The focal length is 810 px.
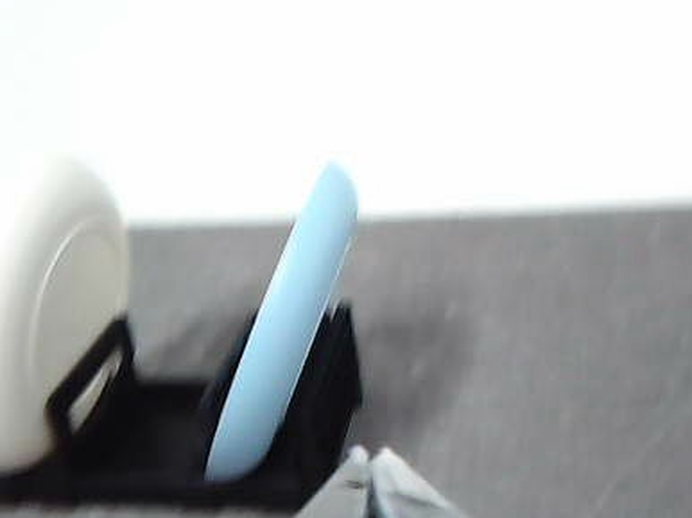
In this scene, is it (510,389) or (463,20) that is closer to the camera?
(510,389)

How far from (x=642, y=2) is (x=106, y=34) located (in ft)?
1.651

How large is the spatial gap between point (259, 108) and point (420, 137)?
0.164 meters

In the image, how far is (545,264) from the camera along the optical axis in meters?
0.706

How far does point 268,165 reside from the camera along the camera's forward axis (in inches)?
33.52

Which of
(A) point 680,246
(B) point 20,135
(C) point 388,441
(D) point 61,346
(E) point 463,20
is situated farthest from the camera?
(B) point 20,135

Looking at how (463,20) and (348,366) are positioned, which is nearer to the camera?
(348,366)

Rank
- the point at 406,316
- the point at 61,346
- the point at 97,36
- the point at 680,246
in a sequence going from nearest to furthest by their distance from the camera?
the point at 61,346 < the point at 406,316 < the point at 680,246 < the point at 97,36

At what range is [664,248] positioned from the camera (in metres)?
0.705

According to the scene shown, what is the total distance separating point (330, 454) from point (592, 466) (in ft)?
0.517

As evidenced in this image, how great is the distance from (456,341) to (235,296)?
218 mm

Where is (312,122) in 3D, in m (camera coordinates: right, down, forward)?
(-0.033, -0.136, 0.821)

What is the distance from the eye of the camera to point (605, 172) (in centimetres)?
78.6

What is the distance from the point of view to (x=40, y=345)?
45.6 cm

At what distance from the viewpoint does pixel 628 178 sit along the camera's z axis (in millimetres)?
786

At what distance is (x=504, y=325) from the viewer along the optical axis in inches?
24.72

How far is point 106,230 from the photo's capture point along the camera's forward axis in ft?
1.693

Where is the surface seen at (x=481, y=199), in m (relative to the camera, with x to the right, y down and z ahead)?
(0.137, -0.060, 0.821)

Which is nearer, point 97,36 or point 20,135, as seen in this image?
point 97,36

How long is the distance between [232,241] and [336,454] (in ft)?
1.239

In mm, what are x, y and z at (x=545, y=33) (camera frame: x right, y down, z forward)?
(181, -203, 744)

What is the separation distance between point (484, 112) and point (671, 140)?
0.176 metres

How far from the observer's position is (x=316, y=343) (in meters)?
0.491
